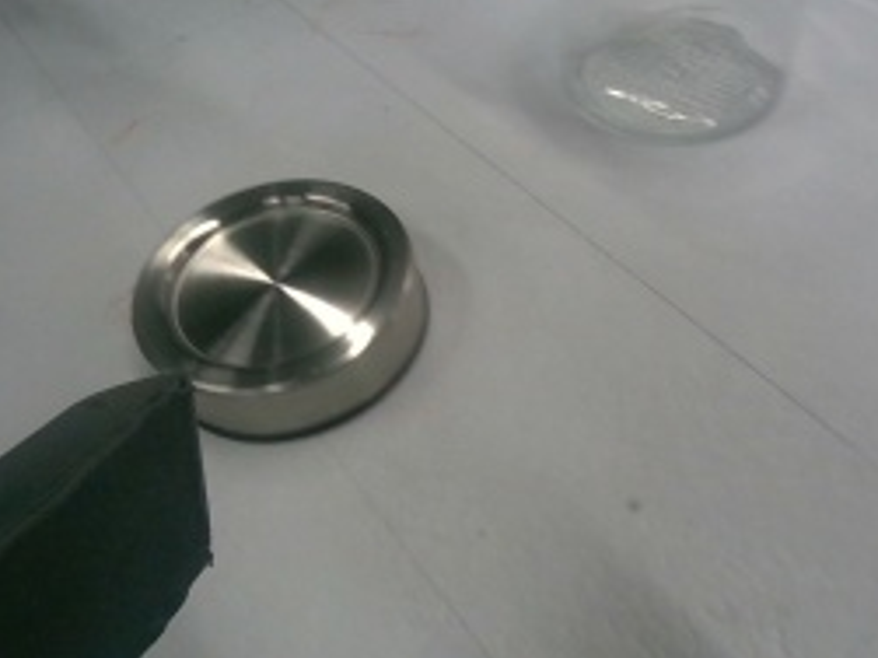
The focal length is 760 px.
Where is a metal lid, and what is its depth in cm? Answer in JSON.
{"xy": [281, 299], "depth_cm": 18.9}
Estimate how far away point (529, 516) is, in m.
0.170
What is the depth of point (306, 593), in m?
0.164
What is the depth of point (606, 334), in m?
0.198
